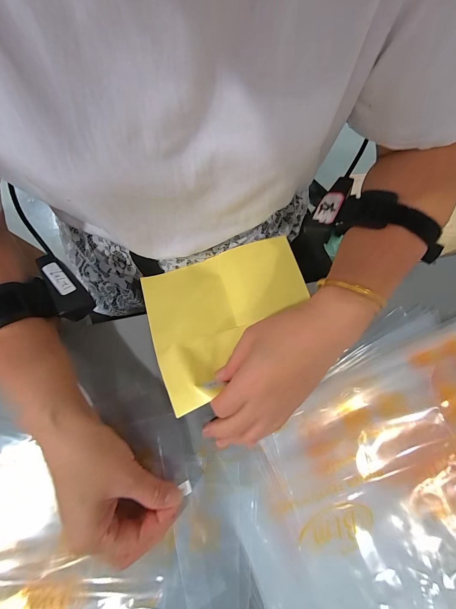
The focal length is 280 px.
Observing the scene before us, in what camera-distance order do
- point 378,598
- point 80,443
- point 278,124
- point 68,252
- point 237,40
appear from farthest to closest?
point 68,252, point 378,598, point 80,443, point 278,124, point 237,40

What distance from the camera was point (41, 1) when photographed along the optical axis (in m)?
0.110

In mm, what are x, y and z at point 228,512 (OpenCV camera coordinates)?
(0, 202, 299)

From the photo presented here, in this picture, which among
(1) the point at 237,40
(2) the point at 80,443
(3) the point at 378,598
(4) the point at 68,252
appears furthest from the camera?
(4) the point at 68,252

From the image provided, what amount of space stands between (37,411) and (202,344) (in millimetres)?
153

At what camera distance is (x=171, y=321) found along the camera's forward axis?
0.318 m

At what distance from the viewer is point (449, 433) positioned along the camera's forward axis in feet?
1.025

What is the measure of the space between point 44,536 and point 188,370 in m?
0.204

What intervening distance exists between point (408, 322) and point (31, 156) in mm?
402

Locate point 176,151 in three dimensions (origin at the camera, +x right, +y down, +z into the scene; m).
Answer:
(-0.039, -0.115, 0.194)

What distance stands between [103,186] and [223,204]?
112 mm

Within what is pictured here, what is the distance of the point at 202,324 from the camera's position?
1.049 ft

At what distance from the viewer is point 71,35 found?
4.83 inches

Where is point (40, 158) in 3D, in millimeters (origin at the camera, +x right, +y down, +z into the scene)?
(-121, -95, 169)

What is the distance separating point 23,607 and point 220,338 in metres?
0.285

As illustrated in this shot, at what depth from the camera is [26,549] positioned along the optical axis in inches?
11.22

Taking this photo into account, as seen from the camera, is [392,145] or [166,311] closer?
[392,145]

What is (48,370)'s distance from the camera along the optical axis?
0.246m

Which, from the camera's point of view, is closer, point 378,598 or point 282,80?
point 282,80

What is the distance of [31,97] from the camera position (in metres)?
0.138

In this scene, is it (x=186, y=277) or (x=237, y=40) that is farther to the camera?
(x=186, y=277)

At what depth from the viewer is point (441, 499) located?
30.4 cm

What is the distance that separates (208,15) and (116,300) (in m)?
0.349
